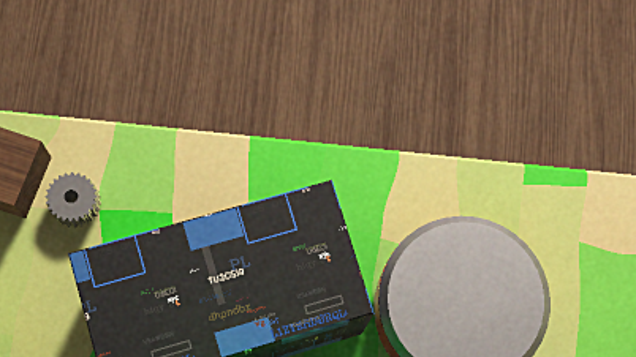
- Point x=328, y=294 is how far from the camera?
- I'd estimate 521 mm.
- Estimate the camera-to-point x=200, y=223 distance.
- It's 527 mm away.
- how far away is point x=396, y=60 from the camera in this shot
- Around 1531 mm.
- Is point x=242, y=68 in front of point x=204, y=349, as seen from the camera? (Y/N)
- N
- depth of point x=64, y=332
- Somewhere near 585 mm.
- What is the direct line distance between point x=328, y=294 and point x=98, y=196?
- Roughly 145 mm.
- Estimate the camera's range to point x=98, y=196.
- 598 mm.
